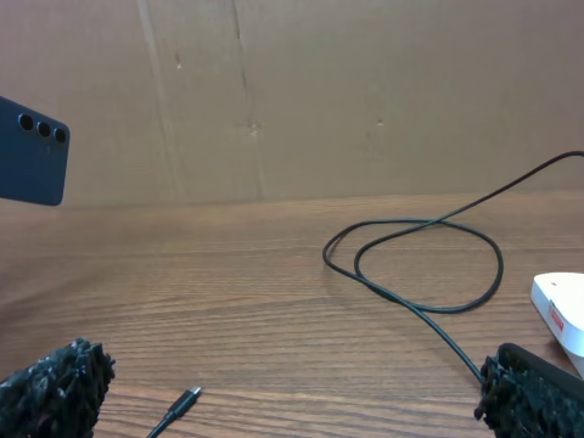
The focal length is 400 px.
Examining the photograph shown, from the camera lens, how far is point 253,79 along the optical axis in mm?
576

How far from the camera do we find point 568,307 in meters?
0.283

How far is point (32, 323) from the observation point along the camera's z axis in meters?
0.427

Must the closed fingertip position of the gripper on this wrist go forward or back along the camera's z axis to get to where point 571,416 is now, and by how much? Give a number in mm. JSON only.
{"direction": "back", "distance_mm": 27}

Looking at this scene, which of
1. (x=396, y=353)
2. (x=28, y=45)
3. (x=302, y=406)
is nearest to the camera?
(x=302, y=406)

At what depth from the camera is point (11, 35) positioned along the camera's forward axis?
0.610 metres

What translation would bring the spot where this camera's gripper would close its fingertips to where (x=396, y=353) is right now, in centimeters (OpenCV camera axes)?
(8.5, 7.8, 23.2)

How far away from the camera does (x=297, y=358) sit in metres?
0.337

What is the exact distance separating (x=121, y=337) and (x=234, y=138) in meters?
0.342

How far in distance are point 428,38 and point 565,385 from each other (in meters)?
0.535

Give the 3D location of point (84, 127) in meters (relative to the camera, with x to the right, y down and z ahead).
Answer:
(-0.341, -0.151, 0.654)

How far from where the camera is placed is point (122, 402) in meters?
0.318

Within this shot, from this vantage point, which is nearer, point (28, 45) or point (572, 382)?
point (572, 382)

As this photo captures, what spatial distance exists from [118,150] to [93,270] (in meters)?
0.236

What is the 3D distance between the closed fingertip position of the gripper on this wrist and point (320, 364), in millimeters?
248

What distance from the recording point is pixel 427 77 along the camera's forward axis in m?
0.534

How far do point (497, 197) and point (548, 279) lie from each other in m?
0.251

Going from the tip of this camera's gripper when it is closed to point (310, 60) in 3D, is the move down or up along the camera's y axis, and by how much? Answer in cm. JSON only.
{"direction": "up", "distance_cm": 25.7}

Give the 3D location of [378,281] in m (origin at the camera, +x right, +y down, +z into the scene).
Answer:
(0.093, 0.066, 0.417)

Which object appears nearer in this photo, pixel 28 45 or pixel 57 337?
pixel 57 337

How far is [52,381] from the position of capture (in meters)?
0.076

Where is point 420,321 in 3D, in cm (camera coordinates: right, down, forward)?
(11.7, 9.3, 35.5)

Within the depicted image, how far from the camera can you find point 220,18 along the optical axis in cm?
54.8

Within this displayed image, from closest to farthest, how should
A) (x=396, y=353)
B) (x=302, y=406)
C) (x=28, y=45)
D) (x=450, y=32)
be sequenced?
1. (x=302, y=406)
2. (x=396, y=353)
3. (x=450, y=32)
4. (x=28, y=45)

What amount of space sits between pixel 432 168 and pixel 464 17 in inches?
8.02

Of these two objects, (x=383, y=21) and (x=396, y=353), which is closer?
(x=396, y=353)

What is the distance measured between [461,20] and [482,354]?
0.415 m
